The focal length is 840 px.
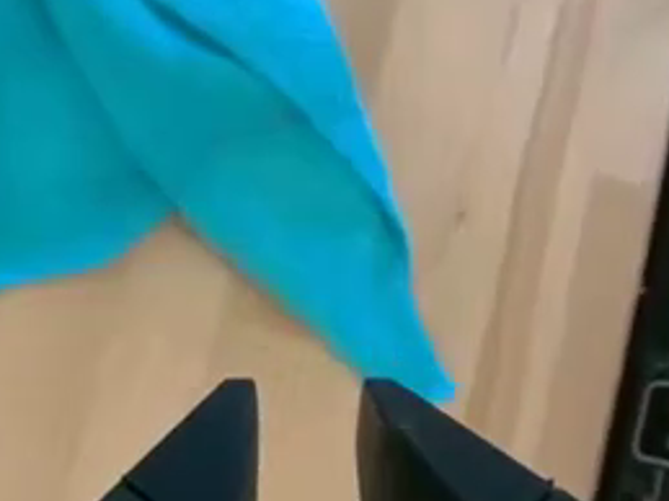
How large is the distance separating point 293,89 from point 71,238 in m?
0.116

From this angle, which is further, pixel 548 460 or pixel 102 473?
pixel 548 460

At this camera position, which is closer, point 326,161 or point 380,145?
point 326,161

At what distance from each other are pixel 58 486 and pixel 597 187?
12.94 inches

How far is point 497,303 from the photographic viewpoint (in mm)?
451

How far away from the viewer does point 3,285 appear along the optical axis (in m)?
0.341

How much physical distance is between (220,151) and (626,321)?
258 millimetres

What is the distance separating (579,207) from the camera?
1.574 feet

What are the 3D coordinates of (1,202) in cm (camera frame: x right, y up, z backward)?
(-14.1, 2.0, -34.0)

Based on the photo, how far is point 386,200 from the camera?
39.1 cm

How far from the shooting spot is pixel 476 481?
0.078 m

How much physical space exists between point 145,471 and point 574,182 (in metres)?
0.434

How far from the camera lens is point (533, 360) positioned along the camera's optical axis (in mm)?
459

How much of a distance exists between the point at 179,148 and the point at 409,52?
0.461ft

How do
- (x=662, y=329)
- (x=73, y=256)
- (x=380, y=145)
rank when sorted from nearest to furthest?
1. (x=73, y=256)
2. (x=380, y=145)
3. (x=662, y=329)

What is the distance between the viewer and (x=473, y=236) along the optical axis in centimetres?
44.7

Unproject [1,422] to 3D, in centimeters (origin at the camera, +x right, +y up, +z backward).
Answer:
(-14.1, -7.3, -33.7)

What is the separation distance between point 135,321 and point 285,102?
117 mm

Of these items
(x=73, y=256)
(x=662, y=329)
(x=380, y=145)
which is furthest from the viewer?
(x=662, y=329)

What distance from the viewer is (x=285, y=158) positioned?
1.240 feet

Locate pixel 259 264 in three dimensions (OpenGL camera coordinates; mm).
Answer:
(-35, -7, -380)

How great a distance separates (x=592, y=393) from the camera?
0.475 m

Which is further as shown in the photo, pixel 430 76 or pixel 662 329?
pixel 662 329
